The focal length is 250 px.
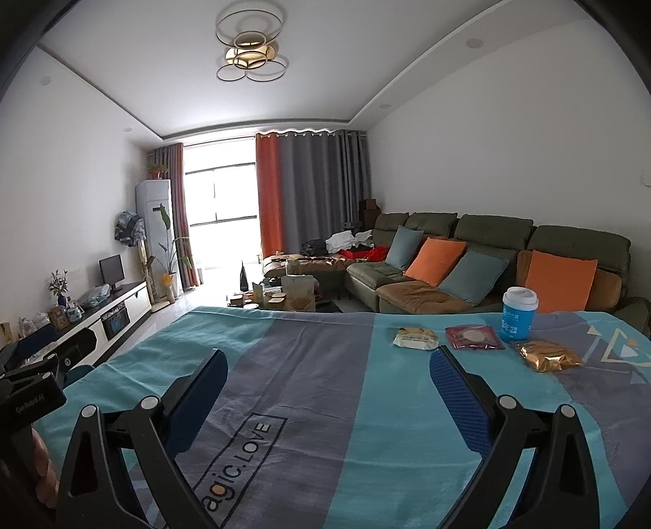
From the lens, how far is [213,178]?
136.78 inches

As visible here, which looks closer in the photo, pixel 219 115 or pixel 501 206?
pixel 501 206

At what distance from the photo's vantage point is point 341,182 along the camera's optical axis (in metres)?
3.705

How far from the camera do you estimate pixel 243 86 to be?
195.3 cm

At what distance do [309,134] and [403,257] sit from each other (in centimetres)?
263.6

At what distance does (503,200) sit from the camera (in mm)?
1476

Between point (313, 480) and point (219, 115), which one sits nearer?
point (313, 480)

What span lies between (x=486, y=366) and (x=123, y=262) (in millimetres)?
3439

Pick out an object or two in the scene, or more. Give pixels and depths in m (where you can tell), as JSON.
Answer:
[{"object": "gold foil bag", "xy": [547, 355]}, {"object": "pale snack packet", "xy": [416, 338], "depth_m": 0.329}, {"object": "white lid", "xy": [521, 297], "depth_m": 0.277}, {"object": "green sofa", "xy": [494, 232], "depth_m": 1.432}, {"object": "red packet", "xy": [474, 337], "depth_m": 0.320}, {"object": "cluttered coffee table", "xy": [285, 295], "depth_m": 1.183}]

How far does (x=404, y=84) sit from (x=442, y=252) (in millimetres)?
1923

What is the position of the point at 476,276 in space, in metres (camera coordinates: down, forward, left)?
(-0.036, 1.360, -0.915)

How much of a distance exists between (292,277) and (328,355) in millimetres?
935

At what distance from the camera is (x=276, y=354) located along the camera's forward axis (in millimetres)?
331

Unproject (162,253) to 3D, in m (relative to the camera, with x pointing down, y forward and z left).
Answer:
(-0.390, 2.866, 2.257)

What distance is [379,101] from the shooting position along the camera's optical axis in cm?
248.5

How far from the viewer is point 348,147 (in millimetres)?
3601

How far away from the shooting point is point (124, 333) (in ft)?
5.857

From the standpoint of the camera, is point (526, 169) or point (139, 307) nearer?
point (526, 169)
